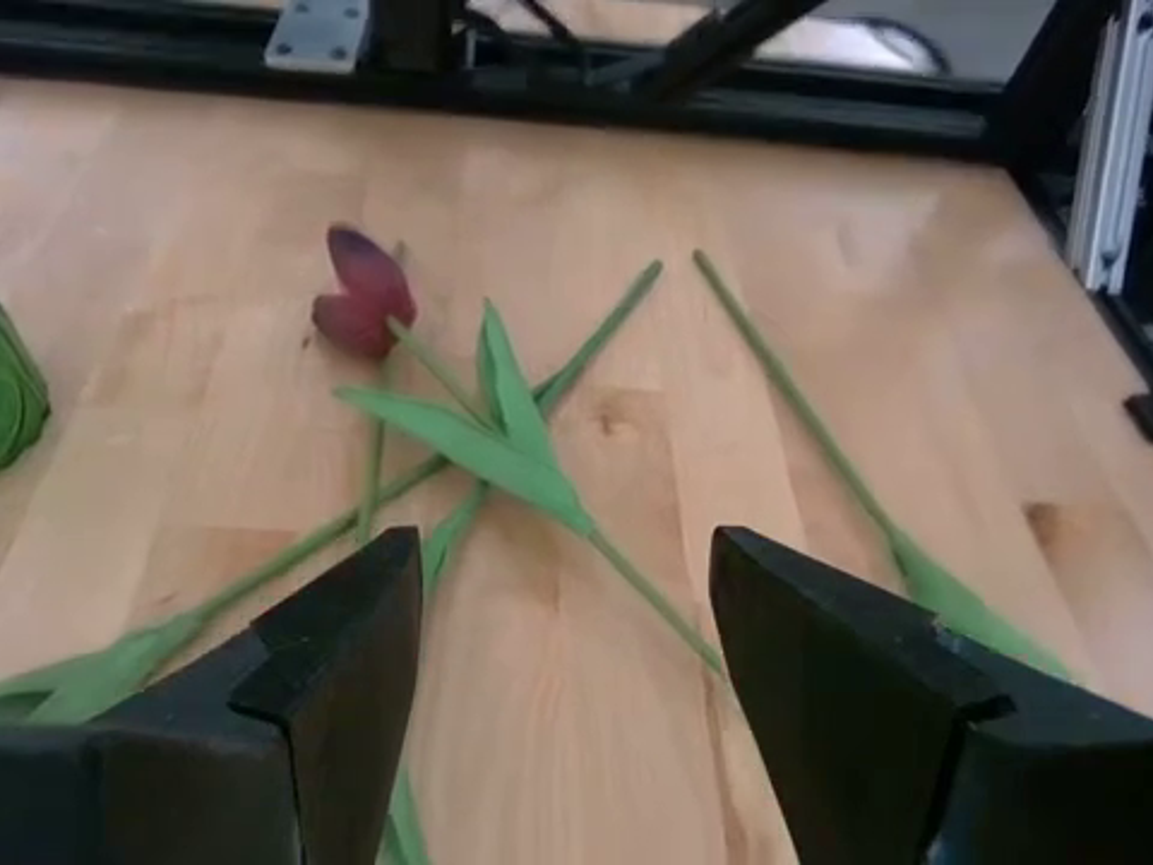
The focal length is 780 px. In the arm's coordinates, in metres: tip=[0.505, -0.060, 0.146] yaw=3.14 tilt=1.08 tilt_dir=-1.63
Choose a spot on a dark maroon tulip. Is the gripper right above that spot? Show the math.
Dark maroon tulip: at (361, 299)
Where the gripper would land: (484, 855)
Error right in the image: about -0.053 m
Error up in the image: about 0.187 m
Image right, in the arm's axes = (cos(yaw), sin(yaw)) = (cos(3.14), sin(3.14)) = (-1.000, 0.002)
Image up, in the arm's axes = (-sin(yaw), cos(yaw)) = (-0.002, -1.000)
Move = error right * image right + error up * image up = -0.053 * (-1.000, 0.002) + 0.187 * (-0.002, -1.000) = (0.053, -0.187) m
New position = tip + move = (0.505, -0.060) + (0.053, -0.187) = (0.558, -0.247) m
Length of the move = sqrt(0.053^2 + (-0.187)^2) = 0.194 m
Lined up (within 0.02 m)? 0.194 >= 0.02, so no
